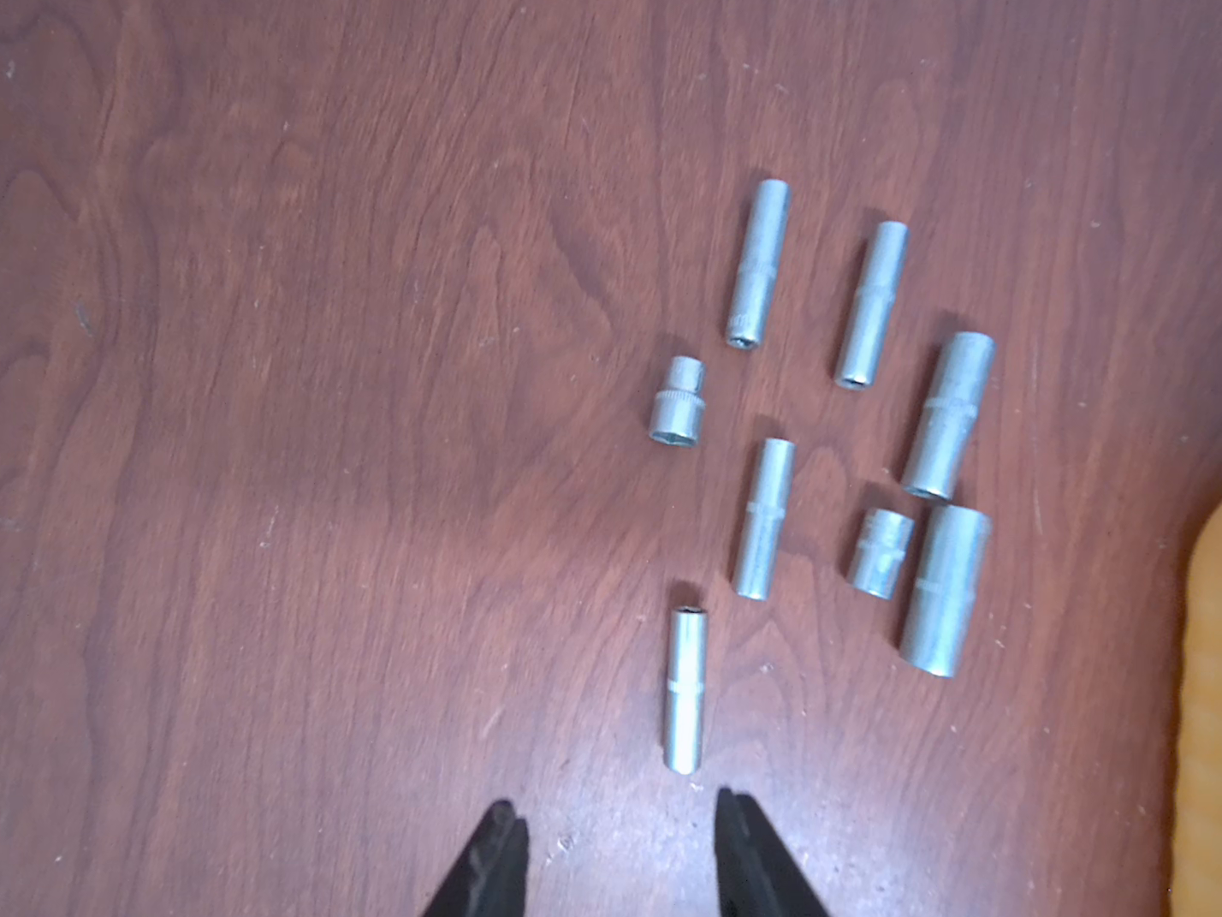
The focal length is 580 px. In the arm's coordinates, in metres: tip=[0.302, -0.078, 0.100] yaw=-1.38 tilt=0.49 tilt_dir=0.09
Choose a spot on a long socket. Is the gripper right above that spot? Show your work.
Long socket: at (686, 701)
Where the gripper would land: (616, 651)
Error right in the picture ≈ 0.022 m
Error up in the picture ≈ -0.012 m
Picture right, in the arm's axes = (cos(yaw), sin(yaw)) = (cos(-1.38), sin(-1.38)) = (0.190, -0.982)
Picture up, in the arm's axes = (-sin(yaw), cos(yaw)) = (0.982, 0.190)
Move = error right * picture right + error up * picture up = 0.022 * (0.190, -0.982) + (-0.012) * (0.982, 0.190) = (-0.008, -0.024) m
Target = tip + move = (0.302, -0.078) + (-0.008, -0.024) = (0.294, -0.102) m
Distance to move = sqrt((-0.008)^2 + (-0.024)^2) = 0.025 m
Lined up (within 0.02 m)? 0.025 >= 0.02, so no
